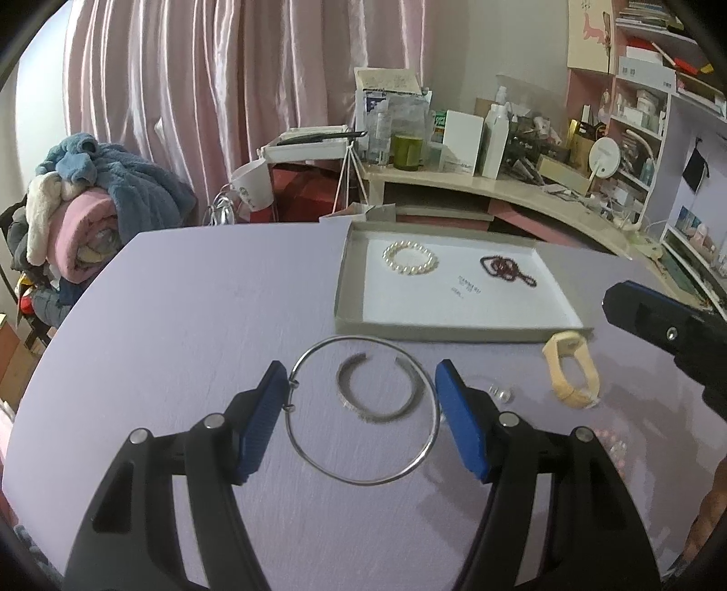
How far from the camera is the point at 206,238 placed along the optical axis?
0.402 metres

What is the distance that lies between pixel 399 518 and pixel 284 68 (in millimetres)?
1146

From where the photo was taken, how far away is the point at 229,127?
773 millimetres

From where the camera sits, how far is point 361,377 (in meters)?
0.233

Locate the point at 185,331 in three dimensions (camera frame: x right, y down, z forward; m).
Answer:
(-0.192, 0.037, 0.259)

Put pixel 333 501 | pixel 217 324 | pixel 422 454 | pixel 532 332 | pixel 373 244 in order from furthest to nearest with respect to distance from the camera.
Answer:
pixel 373 244 > pixel 217 324 > pixel 532 332 > pixel 422 454 > pixel 333 501

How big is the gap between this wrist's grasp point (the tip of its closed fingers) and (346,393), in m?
0.101

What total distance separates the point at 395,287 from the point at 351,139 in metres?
0.469

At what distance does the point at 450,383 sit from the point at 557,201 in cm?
90.1

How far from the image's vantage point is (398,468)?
6.84 inches

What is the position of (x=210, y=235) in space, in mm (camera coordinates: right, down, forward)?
(-254, -103, 410)

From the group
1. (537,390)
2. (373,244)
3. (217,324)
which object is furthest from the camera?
(373,244)

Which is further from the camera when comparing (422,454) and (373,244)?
(373,244)

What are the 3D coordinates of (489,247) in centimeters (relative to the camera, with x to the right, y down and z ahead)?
(19.4, -7.6, 39.0)

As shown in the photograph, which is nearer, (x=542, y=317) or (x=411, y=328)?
(x=411, y=328)

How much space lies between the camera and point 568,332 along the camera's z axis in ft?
0.728

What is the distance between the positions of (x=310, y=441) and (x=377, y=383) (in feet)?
0.247

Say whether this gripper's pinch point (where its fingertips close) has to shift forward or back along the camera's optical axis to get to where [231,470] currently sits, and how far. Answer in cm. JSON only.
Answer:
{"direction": "back", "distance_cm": 7.2}

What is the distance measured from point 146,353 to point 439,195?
0.812 metres

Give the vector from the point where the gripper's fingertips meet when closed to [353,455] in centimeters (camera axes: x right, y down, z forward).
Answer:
(-0.6, 8.1, 5.1)

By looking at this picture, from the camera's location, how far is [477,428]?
0.072 m

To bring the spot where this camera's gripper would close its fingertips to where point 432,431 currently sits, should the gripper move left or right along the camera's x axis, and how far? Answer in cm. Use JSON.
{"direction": "right", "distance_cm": 5.5}

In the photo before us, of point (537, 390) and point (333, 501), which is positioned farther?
point (537, 390)

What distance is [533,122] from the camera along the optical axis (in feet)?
2.549

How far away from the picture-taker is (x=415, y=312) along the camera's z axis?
0.293 meters

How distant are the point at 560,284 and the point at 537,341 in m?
0.126

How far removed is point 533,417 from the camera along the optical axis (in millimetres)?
197
